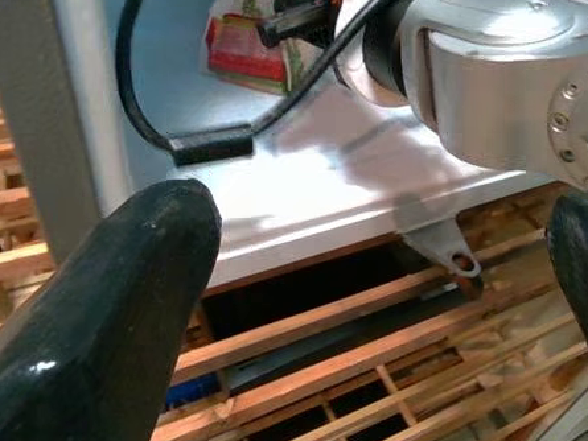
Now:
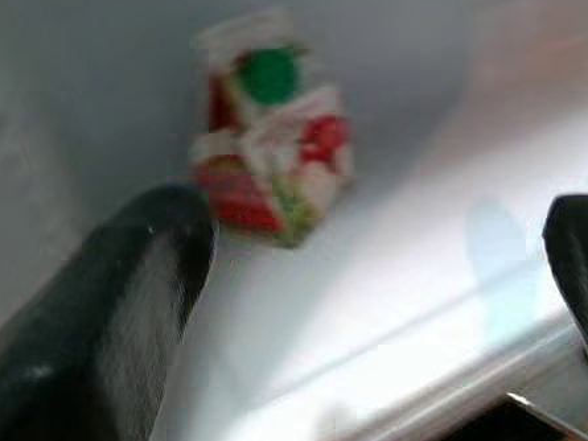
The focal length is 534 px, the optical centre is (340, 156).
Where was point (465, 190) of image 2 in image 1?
hidden
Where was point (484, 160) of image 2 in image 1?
hidden
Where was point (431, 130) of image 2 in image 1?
hidden
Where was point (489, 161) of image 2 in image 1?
hidden
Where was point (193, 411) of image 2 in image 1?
hidden
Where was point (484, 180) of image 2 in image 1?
hidden
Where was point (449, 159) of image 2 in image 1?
hidden
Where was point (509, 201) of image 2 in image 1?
hidden
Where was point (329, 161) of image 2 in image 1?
hidden
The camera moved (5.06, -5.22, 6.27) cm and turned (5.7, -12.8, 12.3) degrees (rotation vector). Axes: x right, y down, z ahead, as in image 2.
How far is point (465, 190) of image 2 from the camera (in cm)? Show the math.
Match in image 1: hidden, so can't triangulate
Estimated depth: about 30.3 cm
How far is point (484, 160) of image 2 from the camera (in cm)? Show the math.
Match in image 1: hidden, so can't triangulate
Estimated depth: about 32.1 cm
